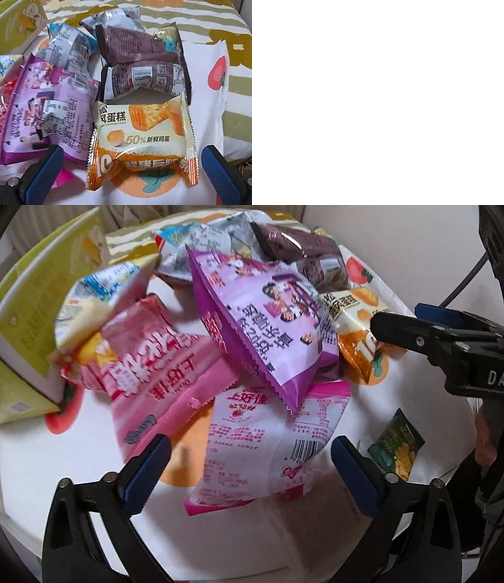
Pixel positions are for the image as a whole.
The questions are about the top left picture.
The z-distance from the camera to the purple packet at x=47, y=111 is 140 millimeters.
From the viewpoint of this photo, the brown packet at x=139, y=63 is 179 millimeters away.
From the lens, the striped flowered bedspread at x=237, y=47 is about 499 millimeters away.
